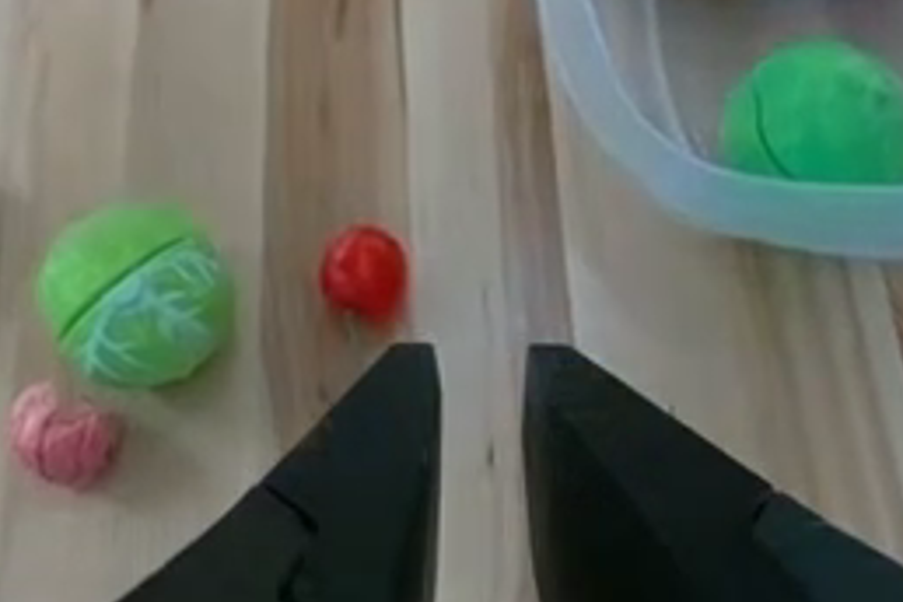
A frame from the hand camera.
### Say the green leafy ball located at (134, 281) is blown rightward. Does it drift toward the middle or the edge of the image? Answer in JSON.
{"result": "the middle"}

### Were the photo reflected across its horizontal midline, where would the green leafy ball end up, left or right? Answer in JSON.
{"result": "left"}

